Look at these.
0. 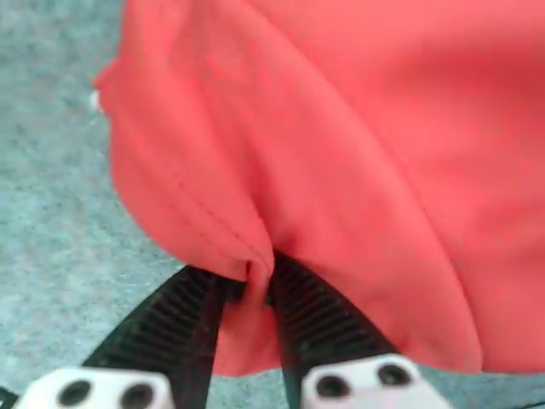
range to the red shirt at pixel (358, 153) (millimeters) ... 97
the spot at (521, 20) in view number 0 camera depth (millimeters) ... 81
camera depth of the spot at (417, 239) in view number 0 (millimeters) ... 106
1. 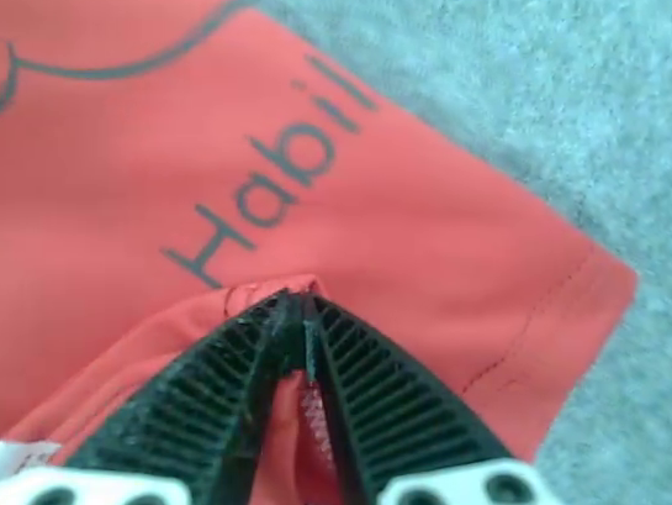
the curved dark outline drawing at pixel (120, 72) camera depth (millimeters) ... 131
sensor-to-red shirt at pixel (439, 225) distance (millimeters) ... 143
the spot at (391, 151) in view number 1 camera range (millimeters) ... 139
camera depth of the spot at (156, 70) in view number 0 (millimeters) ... 88
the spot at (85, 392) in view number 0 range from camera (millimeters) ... 73
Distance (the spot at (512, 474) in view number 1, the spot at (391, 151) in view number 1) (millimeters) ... 82
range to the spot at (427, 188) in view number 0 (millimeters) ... 103
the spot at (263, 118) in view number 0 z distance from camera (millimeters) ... 95
